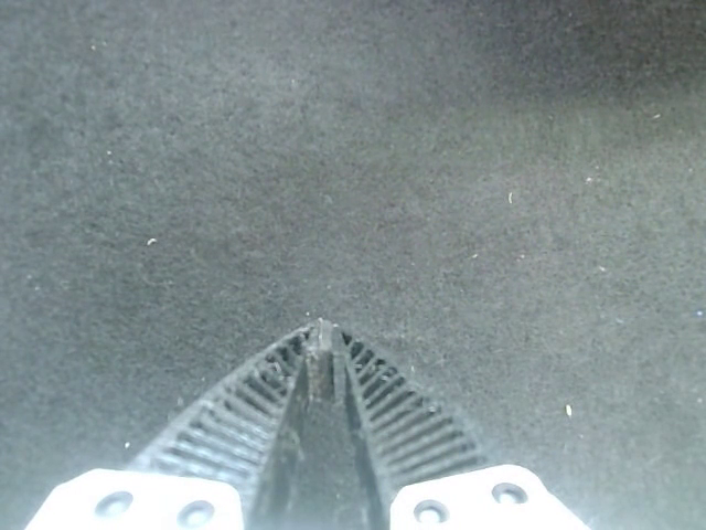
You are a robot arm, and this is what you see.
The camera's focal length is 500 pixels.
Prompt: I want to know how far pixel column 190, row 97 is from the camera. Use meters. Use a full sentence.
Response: In this image, the depth of pixel column 190, row 97 is roughly 0.147 meters.

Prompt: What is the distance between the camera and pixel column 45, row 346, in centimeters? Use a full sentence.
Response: Pixel column 45, row 346 appears at a camera distance of 14.1 centimeters.

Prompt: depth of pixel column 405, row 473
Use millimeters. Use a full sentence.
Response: Relative to the camera, pixel column 405, row 473 sits at a depth of 82 millimeters.

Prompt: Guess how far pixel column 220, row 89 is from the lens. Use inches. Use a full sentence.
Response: The depth of pixel column 220, row 89 is 5.8 inches.

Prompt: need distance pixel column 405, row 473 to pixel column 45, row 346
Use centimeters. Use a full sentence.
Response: The straight-line distance between pixel column 405, row 473 and pixel column 45, row 346 is 11.2 centimeters.

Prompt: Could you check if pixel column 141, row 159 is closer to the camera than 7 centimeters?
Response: nope

